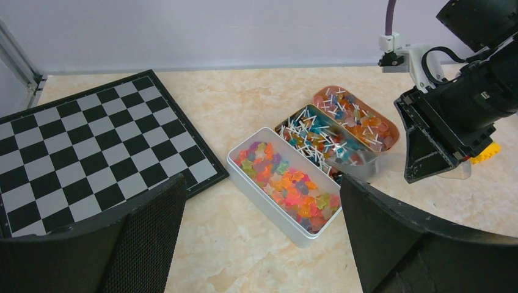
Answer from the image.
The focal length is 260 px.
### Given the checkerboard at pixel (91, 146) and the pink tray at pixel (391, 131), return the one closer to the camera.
The nearer one is the checkerboard.

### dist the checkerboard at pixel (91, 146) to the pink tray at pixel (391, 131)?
Somewhere around 0.566 metres.

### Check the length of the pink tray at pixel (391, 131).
Maybe 0.187 metres.

